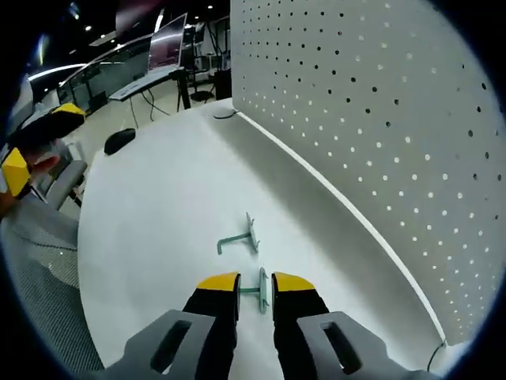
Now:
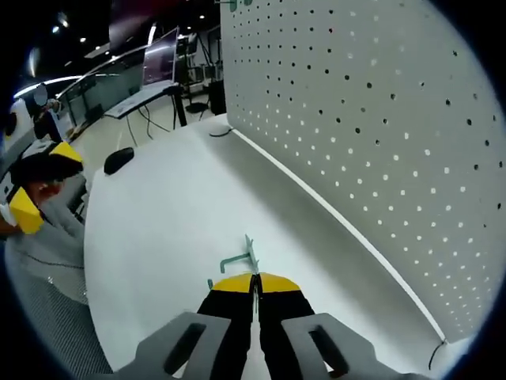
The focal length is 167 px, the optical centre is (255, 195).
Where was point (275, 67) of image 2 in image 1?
[284, 48]
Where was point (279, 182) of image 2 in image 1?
[284, 164]
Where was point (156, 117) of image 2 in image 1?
[161, 104]
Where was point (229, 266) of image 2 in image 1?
[227, 246]
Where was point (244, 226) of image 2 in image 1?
[245, 205]
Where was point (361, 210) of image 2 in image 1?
[370, 195]
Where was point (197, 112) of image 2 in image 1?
[201, 100]
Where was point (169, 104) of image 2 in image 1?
[174, 91]
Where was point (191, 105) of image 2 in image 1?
[196, 93]
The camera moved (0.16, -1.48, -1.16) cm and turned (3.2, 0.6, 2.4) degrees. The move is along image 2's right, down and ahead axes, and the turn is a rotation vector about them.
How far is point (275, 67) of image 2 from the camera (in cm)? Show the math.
In image 1: (284, 48)
Lens distortion: too large to triangulate
Depth by eye ≈ 18.4 cm
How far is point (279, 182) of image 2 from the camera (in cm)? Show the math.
In image 1: (284, 164)
Lens distortion: small
With the camera's turn undone = (284, 164) rotated by (-3.2, -0.6, -2.4) degrees = (281, 172)
Parallax in y = 172 - 182 = -10 px
Pixels from centre = 172 - 195 = -23 px
Depth = (focal length × move down - pixels from centre × move ahead) / parallax = (167 × (-1.48) - (-23) × (-1.16)) / (-10) = (-247.16 - 26.68) / (-10) = -273.84 / (-10) = 27.4 cm
